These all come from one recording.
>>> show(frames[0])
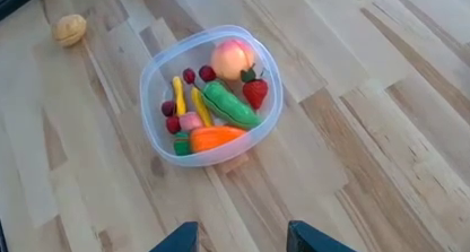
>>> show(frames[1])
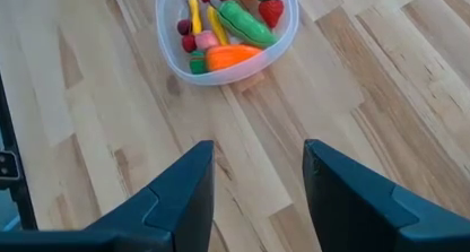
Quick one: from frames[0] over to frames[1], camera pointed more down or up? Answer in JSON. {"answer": "down"}
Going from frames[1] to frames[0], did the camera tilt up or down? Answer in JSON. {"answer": "up"}
